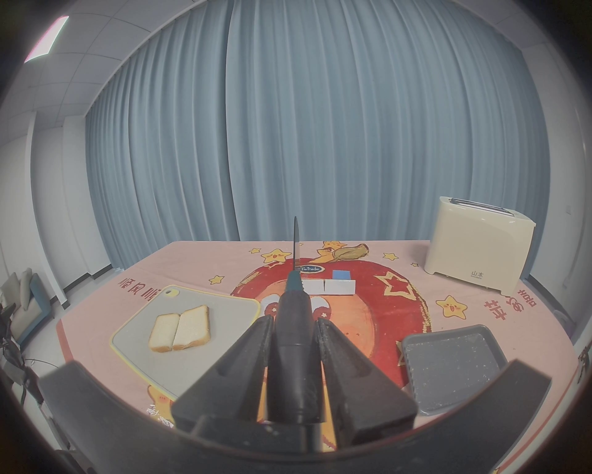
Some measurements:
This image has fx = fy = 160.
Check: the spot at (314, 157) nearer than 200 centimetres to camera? Yep
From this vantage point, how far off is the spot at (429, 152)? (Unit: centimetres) Close to 69.1 centimetres.
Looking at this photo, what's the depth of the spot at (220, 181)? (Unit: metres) Depth: 0.943 metres.
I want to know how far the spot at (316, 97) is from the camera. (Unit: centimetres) 71.7 centimetres from the camera.
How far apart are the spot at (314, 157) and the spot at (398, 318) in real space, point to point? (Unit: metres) My estimate is 0.869 metres.
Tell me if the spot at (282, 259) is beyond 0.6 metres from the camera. Nope
